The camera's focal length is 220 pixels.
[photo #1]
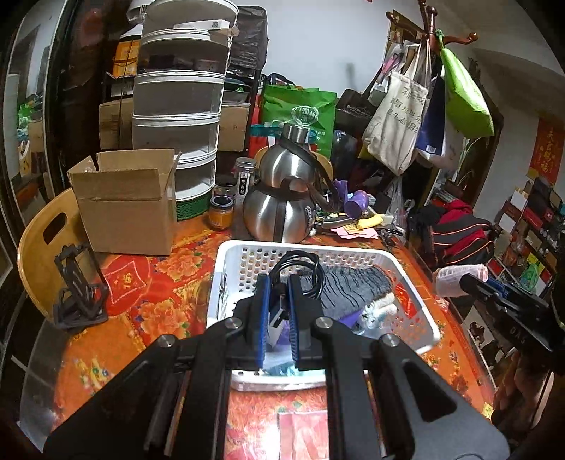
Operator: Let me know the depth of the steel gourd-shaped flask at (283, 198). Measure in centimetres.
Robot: Approximately 42.7 cm.
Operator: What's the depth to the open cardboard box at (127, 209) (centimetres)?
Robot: Approximately 33.6 cm.
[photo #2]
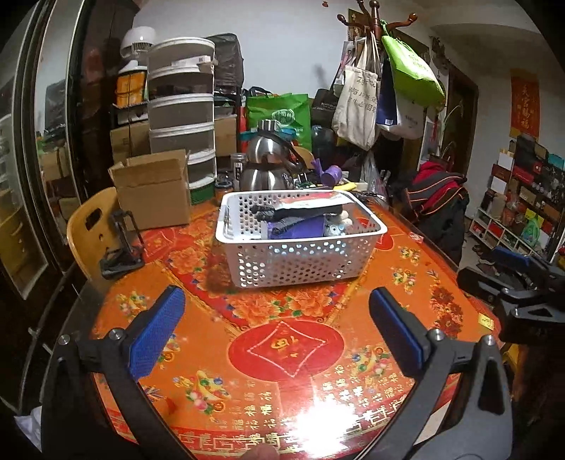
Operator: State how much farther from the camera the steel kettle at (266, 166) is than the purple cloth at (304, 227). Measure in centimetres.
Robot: Approximately 17.3 cm.
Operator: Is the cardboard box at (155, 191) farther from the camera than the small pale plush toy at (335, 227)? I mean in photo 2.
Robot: Yep.
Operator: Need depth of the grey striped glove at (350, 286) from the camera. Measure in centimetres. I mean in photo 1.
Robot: Approximately 27.8 cm.
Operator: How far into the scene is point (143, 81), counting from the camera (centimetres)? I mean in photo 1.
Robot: Approximately 32.9 cm.
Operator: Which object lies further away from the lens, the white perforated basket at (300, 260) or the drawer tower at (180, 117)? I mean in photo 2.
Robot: The drawer tower.
